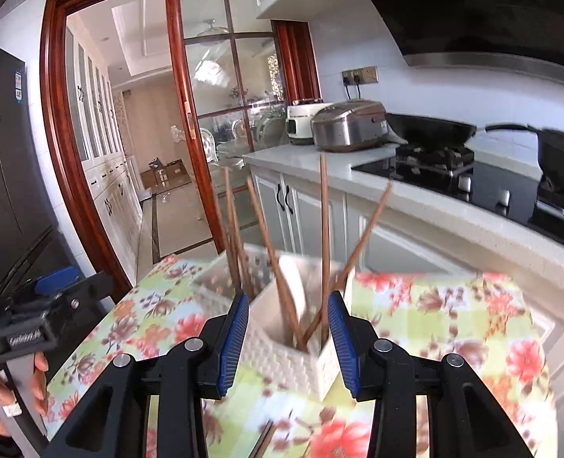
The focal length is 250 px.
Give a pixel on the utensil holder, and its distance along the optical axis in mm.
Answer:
[285, 358], 208 mm

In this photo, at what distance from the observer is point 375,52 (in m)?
0.918

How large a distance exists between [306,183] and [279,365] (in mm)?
724

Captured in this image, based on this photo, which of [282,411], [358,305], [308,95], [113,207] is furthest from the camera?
[113,207]

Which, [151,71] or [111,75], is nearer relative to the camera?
[111,75]

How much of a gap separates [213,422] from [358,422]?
0.560 feet

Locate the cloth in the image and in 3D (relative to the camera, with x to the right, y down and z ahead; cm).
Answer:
(237, 435), at (-5.3, 23.4, 20.3)

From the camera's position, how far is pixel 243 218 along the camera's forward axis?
162.3 cm

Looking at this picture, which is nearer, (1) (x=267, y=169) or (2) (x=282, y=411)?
(2) (x=282, y=411)

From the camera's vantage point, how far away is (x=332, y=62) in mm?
1194

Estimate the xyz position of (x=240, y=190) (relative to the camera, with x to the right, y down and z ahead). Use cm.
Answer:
(-26.7, -25.0, 154.6)

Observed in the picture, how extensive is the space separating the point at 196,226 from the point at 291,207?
1.893 metres

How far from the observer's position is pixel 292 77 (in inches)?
53.87

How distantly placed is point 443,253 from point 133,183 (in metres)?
4.627

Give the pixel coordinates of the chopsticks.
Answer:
[325,231]

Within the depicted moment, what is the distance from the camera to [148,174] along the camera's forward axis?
16.018 ft

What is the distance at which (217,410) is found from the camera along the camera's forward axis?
0.773ft

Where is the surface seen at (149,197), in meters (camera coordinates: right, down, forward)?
(-2.624, -0.637, 4.367)

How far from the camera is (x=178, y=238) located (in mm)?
2452

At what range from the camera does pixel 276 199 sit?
45.88 inches
